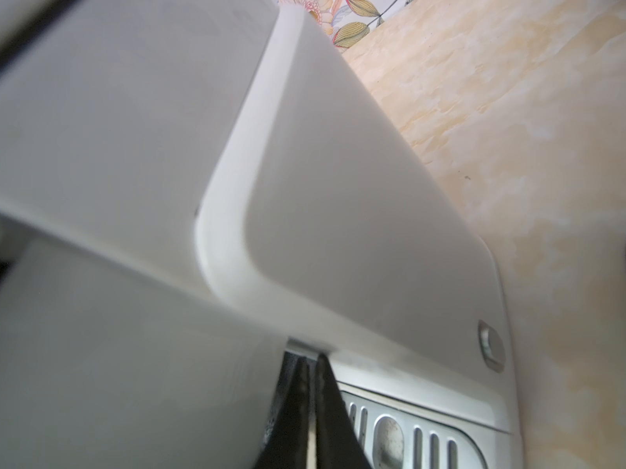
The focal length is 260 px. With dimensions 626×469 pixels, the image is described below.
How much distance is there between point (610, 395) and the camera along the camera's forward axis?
0.13 metres

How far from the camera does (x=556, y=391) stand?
14.4 cm

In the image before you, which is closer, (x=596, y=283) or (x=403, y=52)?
(x=596, y=283)

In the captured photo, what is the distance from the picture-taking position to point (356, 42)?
439 mm

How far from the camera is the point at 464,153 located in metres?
0.23

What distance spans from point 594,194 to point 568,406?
4.54 inches

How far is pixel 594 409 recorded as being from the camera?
0.13 metres

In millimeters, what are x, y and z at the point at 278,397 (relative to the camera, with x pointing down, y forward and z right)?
(42, 75, -10)

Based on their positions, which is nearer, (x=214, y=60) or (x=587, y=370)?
(x=214, y=60)

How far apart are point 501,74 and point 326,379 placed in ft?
0.94

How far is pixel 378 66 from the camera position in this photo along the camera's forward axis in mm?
367

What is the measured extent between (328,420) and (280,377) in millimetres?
16

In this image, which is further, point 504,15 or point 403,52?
point 403,52

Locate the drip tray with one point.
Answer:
(412,439)

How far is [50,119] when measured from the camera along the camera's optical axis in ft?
0.13

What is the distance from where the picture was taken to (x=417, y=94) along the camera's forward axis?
11.60 inches

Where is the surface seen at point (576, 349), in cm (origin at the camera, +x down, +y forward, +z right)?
(5.7, 14.4, 14.2)

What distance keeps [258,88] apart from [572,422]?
0.664ft
